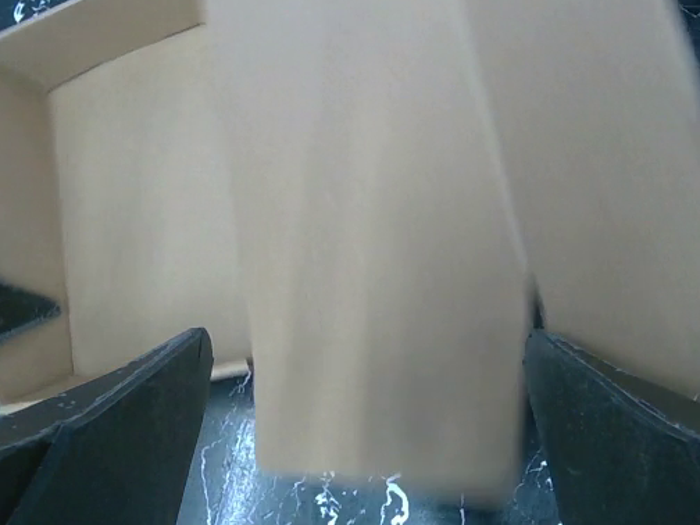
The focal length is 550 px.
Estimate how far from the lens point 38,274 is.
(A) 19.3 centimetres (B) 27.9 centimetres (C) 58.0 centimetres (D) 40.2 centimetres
D
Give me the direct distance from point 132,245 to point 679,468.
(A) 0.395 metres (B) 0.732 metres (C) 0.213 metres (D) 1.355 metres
A
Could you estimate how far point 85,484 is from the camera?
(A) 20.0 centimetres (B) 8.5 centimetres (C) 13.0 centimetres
B
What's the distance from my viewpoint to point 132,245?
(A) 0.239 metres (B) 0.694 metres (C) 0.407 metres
C
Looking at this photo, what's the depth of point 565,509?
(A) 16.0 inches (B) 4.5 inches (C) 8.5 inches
B
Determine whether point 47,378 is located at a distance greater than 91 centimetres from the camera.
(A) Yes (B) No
B
